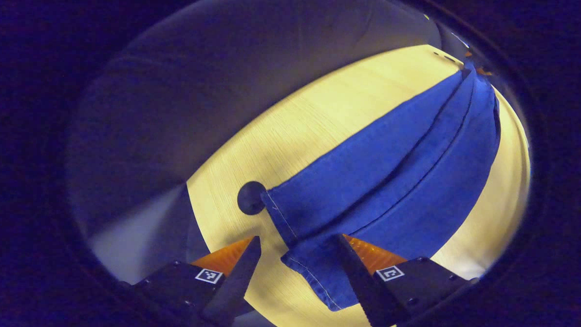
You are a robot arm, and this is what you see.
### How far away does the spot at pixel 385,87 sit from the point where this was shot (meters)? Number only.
0.180

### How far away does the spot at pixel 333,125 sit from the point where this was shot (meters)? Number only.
0.184

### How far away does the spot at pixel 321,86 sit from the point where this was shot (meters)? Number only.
0.211

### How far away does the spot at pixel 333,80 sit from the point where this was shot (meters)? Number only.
0.209

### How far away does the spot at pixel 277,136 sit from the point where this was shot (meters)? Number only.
0.202

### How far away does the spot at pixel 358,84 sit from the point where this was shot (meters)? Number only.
0.194

